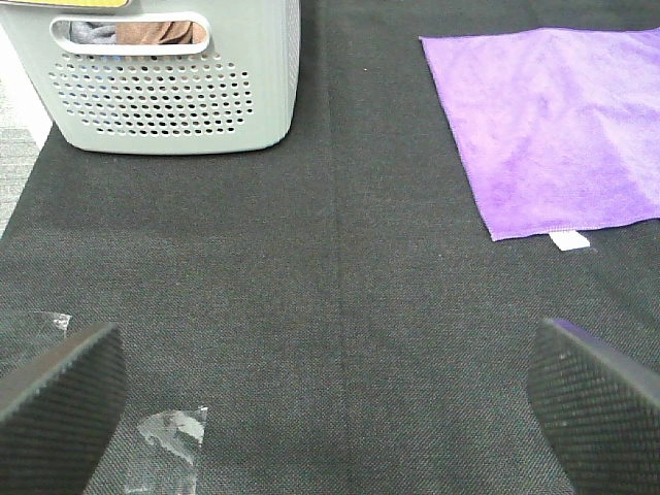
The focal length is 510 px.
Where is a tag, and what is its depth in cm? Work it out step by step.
Location: (569, 239)
Endpoints: (553, 242), (586, 239)
Apparent span = √((586 - 553)² + (242 - 239)²) = 33 px
Physical span ≈ 2.8 cm
Distance = focal length · physical span / apparent span = 510 · 2.8 / 33 = 43.3 cm
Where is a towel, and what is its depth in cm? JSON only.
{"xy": [553, 108], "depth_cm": 53.2}
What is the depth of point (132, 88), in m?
0.405
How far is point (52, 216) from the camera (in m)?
0.424
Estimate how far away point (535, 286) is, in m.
0.395
